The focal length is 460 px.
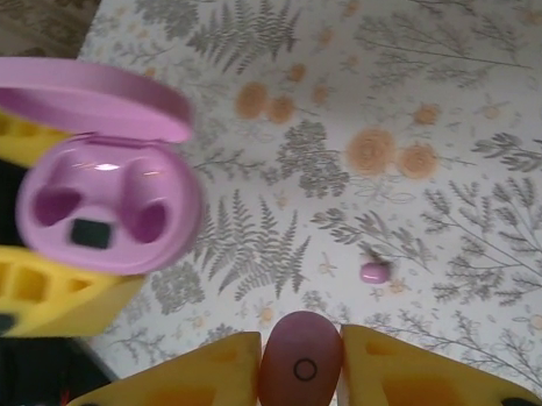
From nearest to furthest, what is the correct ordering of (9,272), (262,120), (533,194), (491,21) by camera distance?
1. (9,272)
2. (533,194)
3. (491,21)
4. (262,120)

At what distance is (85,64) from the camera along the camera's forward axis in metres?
0.106

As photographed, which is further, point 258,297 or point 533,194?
point 258,297

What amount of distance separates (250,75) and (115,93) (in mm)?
380

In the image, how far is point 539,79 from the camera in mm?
309

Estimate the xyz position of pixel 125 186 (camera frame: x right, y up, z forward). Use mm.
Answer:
(-43, 5, 137)

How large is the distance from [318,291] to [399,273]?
0.071m

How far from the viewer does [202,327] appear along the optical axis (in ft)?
1.452

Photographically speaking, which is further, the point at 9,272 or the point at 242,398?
the point at 9,272

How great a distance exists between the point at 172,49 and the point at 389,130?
1.013 feet

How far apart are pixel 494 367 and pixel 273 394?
270 millimetres

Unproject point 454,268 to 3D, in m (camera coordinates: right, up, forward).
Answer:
(0.131, -0.047, 0.321)

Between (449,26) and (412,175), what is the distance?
127mm

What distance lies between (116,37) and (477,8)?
0.475 m

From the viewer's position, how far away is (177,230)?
0.129m

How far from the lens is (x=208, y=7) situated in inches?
20.72

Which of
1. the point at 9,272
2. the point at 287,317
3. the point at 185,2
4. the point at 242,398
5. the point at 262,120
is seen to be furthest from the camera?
the point at 185,2

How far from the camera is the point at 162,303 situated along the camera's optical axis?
0.479m

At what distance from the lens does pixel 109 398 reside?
6.7 centimetres

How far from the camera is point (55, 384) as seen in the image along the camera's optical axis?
50.9 cm

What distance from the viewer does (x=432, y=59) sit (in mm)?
358

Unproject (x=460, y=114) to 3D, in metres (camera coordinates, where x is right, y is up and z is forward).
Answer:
(0.145, 0.068, 0.337)

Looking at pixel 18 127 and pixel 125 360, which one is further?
pixel 125 360
